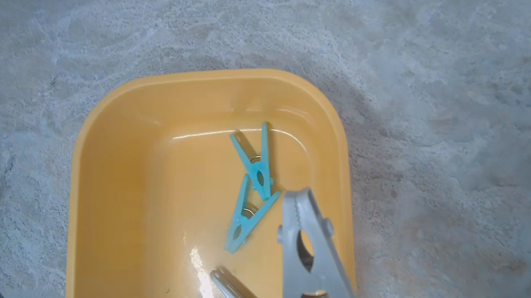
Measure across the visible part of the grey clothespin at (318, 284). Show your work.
Actual size ≈ 2.1 cm
Endpoints: (283, 297), (346, 275)
Apparent size = sqrt((346 - 283)^2 + (297 - 275)^2) = 67 px
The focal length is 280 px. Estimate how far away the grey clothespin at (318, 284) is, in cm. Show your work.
Depth = focal length * actual size / apparent size = 280 * 2.1 / 67 = 8.8 cm
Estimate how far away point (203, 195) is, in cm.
22.4
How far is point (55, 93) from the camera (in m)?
0.249
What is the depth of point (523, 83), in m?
0.221
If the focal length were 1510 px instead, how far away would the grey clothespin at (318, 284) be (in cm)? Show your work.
Depth = focal length * actual size / apparent size = 1510 * 2.1 / 67 = 47.3 cm
